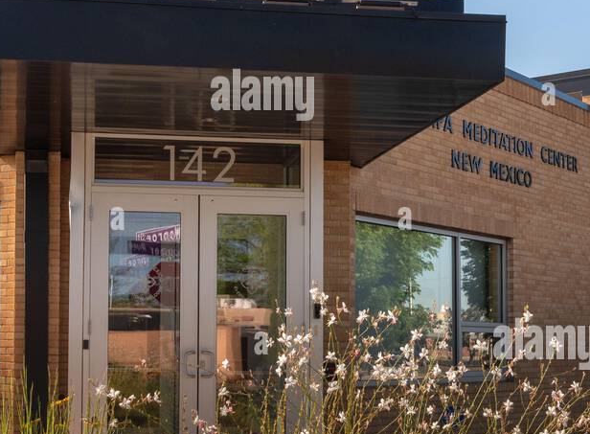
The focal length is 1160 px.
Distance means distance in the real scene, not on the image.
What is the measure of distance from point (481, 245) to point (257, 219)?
5.43 meters

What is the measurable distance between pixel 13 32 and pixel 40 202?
412 cm

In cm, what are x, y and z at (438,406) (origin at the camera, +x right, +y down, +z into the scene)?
(168, 222, 1386)

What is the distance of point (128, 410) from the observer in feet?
33.4

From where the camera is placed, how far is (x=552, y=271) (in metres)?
16.8

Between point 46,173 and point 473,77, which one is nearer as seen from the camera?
point 473,77

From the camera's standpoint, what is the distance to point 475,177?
15.2m

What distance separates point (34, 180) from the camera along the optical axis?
11364 mm

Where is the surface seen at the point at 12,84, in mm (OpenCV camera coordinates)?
(-2054, -960, 8361)

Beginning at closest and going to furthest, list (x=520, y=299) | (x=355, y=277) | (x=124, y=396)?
(x=124, y=396) < (x=355, y=277) < (x=520, y=299)

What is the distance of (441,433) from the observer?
37.2 ft

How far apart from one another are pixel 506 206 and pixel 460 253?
1.14m

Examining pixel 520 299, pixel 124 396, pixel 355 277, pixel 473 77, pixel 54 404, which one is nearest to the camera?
pixel 54 404

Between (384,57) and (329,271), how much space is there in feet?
15.1

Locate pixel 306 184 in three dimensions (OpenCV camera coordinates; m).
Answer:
(0.10, -0.31, 11.06)

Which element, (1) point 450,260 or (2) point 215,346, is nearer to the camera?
(2) point 215,346

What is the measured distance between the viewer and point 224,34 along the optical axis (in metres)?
7.79

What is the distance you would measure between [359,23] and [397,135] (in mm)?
2651

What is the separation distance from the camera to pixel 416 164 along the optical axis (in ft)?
45.9

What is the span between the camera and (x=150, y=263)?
10707mm

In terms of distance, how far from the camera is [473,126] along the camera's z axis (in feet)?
49.8

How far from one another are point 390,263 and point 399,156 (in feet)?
4.28

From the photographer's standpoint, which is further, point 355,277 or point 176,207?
point 355,277
